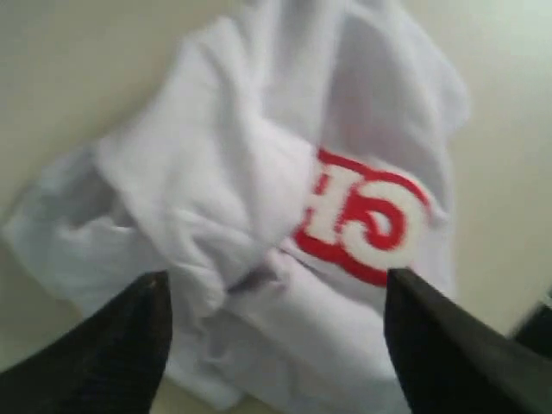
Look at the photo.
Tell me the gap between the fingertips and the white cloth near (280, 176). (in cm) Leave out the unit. 15.9
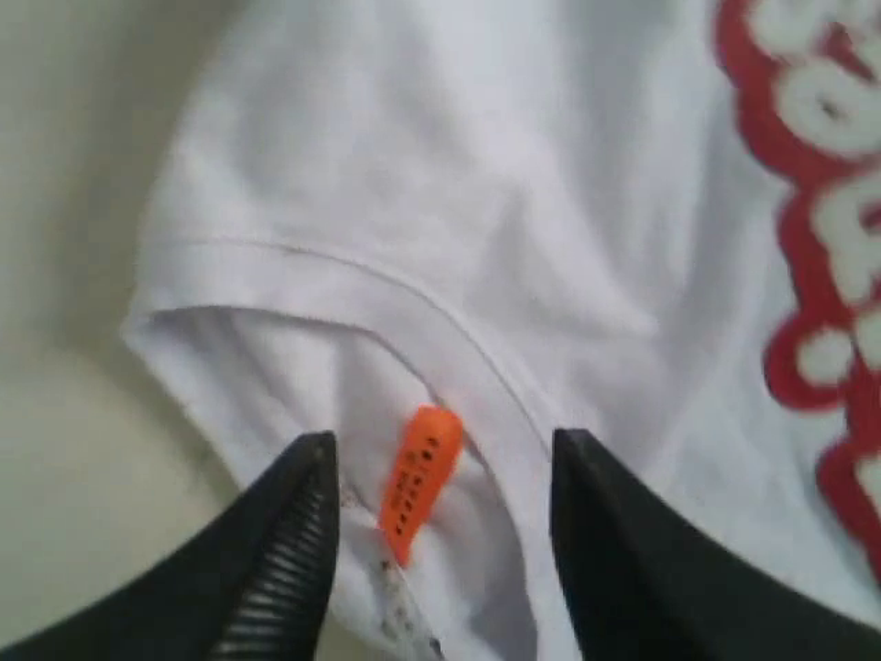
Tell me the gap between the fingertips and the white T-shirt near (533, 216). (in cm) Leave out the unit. 9.9
